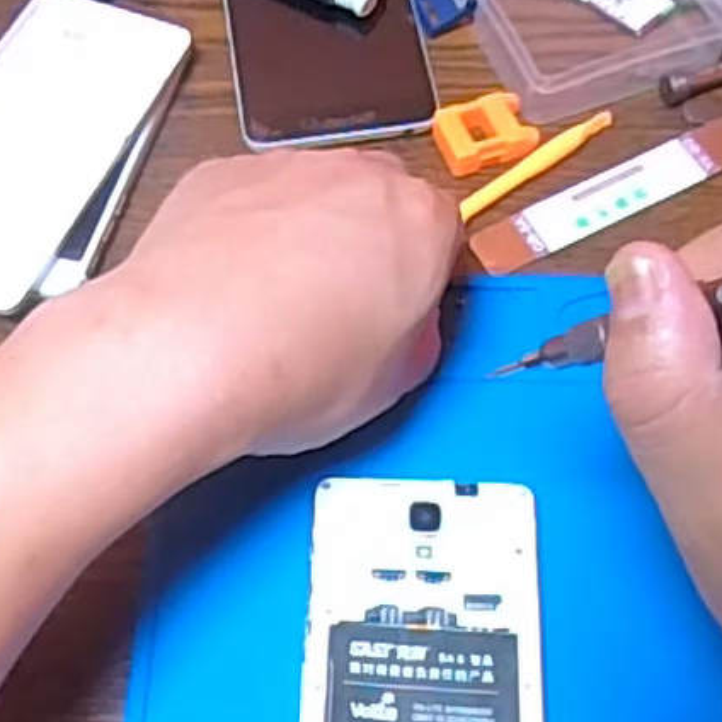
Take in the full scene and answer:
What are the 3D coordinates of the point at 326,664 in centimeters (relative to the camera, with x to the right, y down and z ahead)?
(-1.0, 9.0, 30.3)

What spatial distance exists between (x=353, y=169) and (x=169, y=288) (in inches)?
3.03

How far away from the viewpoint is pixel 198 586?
322 mm

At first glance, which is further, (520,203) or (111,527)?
(520,203)

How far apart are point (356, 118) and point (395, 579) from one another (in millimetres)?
186

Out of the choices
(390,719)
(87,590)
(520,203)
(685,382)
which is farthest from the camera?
(520,203)

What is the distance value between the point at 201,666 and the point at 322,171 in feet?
0.501

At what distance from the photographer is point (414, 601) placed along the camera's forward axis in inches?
12.30

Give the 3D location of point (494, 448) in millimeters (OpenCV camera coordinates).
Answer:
(43, 28, 338)

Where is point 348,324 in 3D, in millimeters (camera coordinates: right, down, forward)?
(-3, -9, 270)

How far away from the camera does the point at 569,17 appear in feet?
1.450

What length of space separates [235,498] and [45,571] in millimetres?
110

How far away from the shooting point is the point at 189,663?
0.310m

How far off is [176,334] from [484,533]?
0.129 metres

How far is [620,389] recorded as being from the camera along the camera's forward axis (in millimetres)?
208

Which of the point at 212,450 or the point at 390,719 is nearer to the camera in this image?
the point at 212,450

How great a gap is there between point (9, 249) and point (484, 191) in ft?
0.581

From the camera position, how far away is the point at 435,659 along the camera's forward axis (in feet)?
1.009

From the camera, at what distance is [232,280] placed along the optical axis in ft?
0.852

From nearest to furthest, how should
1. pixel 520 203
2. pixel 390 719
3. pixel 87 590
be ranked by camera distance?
pixel 390 719 < pixel 87 590 < pixel 520 203

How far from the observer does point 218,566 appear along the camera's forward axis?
1.063 feet

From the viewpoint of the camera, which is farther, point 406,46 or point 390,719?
point 406,46

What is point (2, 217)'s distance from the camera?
38.2 cm
